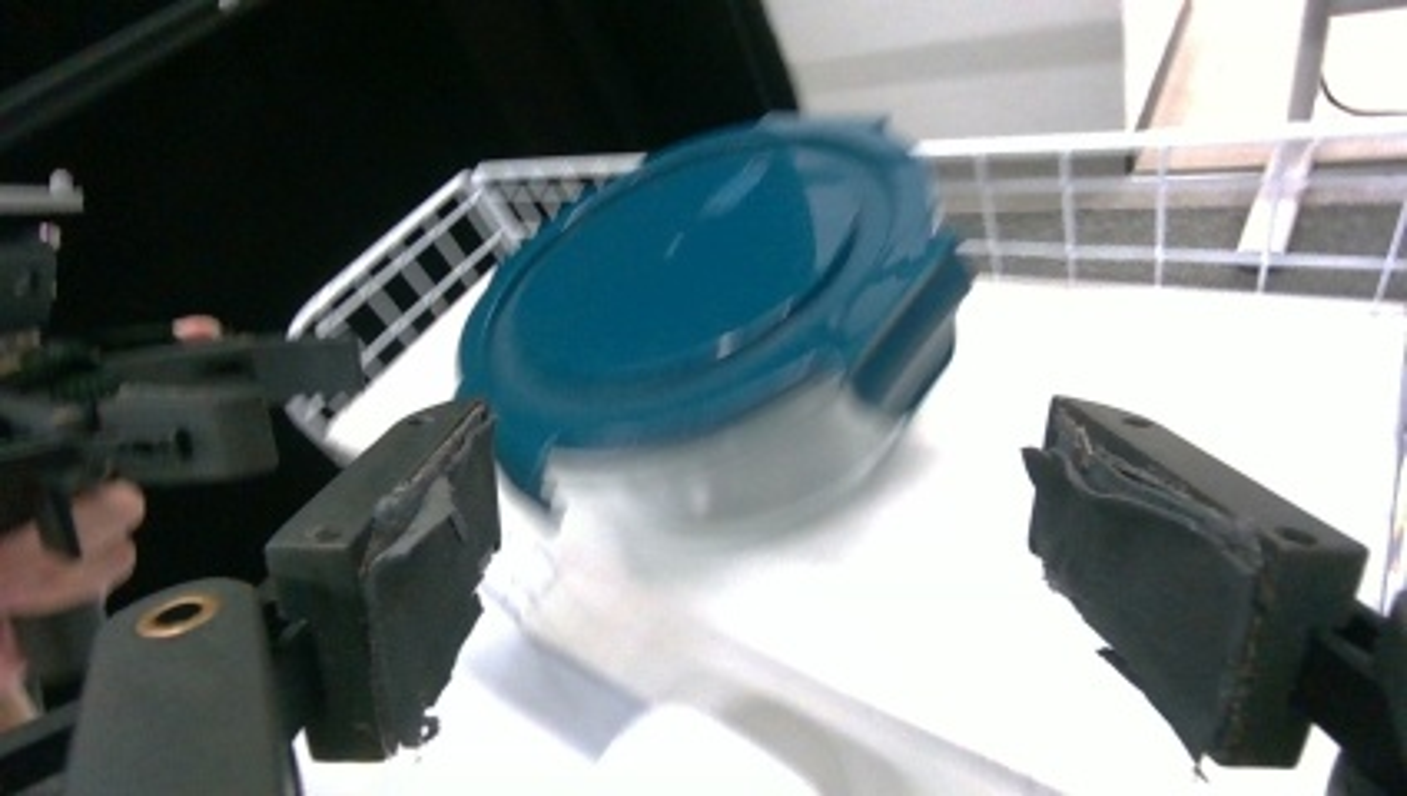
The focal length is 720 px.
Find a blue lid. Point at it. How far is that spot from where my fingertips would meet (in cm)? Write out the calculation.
Where the fingertips would meet: at (759, 439), depth ≈ 11.2 cm
Blue lid: at (748, 273), depth ≈ 19.2 cm
Forward = object depth − fingertip depth = 19.2 − 11.2 = 8.0 cm
Right of the fingertips ≈ 0.3 cm
Down from the fingertips ≈ -3.9 cm
Distance = √(forward² + right² + down²) = √(8.0² + 0.3² + (-3.9)²) = 8.9 cm
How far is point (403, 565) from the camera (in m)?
0.073
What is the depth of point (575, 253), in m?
0.239
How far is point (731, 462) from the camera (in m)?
0.175
